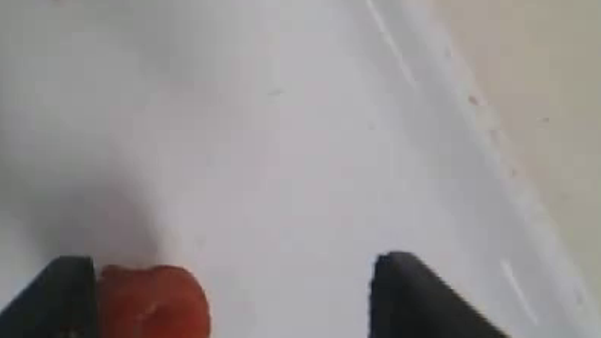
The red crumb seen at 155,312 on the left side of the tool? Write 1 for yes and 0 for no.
1
